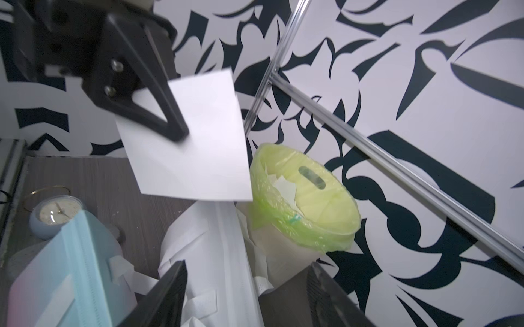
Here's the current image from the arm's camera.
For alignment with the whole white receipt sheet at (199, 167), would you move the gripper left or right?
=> I'd say left.
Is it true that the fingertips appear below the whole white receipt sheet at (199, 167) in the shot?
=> Yes.
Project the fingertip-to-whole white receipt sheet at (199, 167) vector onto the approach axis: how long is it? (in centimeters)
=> 6.2 cm forward.
